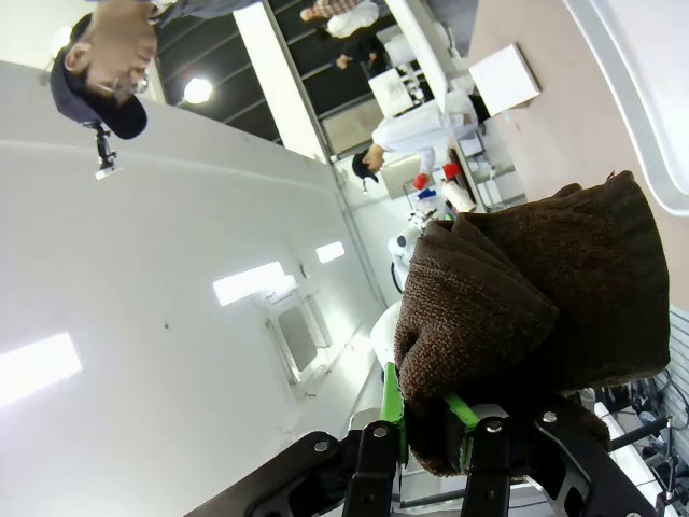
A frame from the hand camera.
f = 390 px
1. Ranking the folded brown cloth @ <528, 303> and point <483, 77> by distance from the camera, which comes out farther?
point <483, 77>
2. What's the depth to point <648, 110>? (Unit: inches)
11.5 inches
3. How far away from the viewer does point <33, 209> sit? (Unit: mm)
1429 millimeters
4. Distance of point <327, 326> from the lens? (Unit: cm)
408.3 centimeters
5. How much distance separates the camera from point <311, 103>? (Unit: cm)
669.2 centimeters
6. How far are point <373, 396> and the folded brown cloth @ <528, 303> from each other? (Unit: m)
4.609 meters
